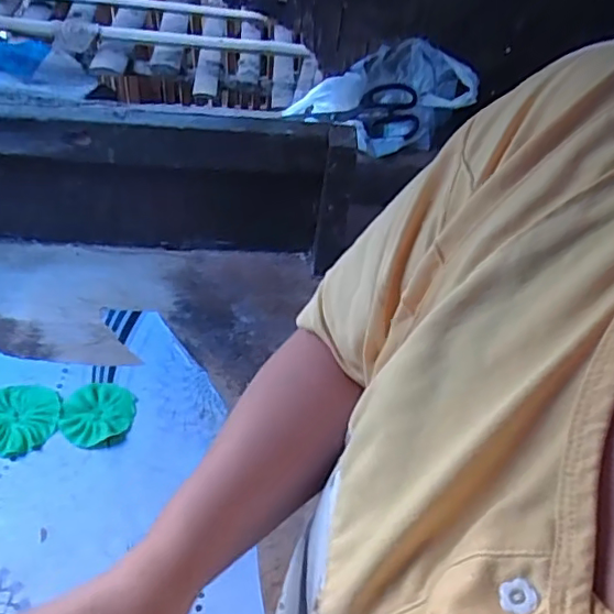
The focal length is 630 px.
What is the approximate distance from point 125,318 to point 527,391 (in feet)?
1.784

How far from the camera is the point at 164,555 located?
30.4cm

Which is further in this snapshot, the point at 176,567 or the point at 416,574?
the point at 176,567

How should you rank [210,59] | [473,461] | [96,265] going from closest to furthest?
1. [473,461]
2. [96,265]
3. [210,59]

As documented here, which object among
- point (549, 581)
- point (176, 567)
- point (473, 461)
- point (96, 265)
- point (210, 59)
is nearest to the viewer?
point (549, 581)

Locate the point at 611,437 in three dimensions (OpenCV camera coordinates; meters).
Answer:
(0.102, 0.044, 0.210)

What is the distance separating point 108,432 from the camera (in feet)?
1.940

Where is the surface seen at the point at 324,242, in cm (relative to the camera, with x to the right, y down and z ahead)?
(1.9, -7.3, 71.4)

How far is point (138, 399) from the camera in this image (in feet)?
2.053

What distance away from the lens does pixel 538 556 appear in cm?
21.4

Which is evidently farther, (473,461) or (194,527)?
(194,527)

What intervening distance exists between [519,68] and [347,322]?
55.2cm

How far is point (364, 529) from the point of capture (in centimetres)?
27.8

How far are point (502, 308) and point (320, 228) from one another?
0.454m

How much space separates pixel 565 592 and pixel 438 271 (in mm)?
139

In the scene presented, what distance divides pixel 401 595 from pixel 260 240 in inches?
22.08

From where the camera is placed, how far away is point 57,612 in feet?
0.910

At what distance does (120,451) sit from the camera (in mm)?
586

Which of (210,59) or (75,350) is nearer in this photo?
(75,350)

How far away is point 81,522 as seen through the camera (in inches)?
21.26

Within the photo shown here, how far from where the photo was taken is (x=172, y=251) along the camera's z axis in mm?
762

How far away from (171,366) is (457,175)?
1.423ft

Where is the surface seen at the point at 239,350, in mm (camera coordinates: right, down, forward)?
(-72, 46, 672)
